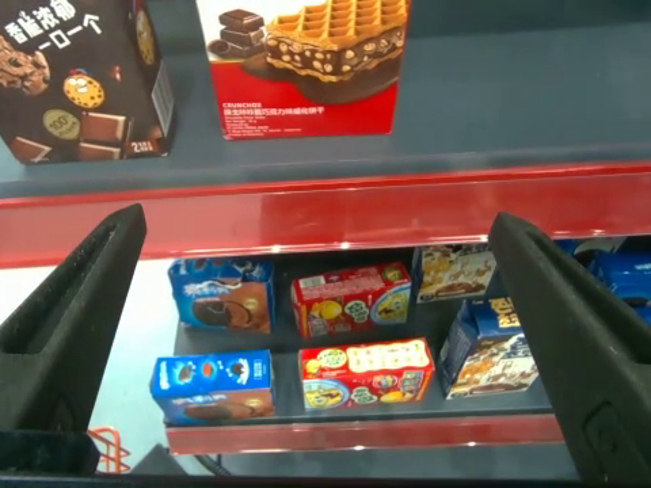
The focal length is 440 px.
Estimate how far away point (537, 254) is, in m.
0.104
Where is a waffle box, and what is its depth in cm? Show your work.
Position in the image: (304, 54)
Endpoints: (210, 69), (400, 69)
Size in the image = 400 - 210 = 190 px
True size ≈ 8.3 cm
Depth = focal length × true size / size in the image = 440 × 8.3 / 190 = 19.2 cm
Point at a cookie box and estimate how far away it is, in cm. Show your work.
Position in the image: (380, 372)
Endpoints: (303, 380), (433, 368)
Size in the image = √((433 - 303)² + (380 - 368)²) = 131 px
True size ≈ 12.6 cm
Depth = focal length × true size / size in the image = 440 × 12.6 / 131 = 42.3 cm
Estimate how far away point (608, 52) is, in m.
0.266
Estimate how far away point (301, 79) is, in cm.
19.6
